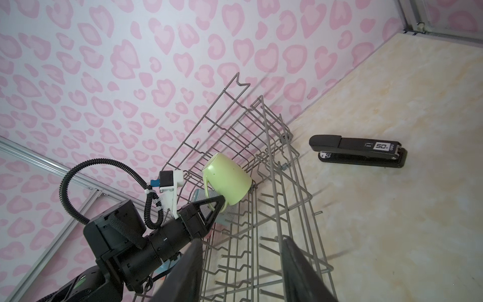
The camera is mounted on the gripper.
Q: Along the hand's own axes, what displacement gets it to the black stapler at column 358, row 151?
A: 21.0 cm right, 4.5 cm down, 20.1 cm forward
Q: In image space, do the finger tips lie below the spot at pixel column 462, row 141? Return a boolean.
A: True
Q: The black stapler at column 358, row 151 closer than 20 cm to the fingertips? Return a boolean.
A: False
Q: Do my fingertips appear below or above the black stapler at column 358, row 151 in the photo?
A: Below
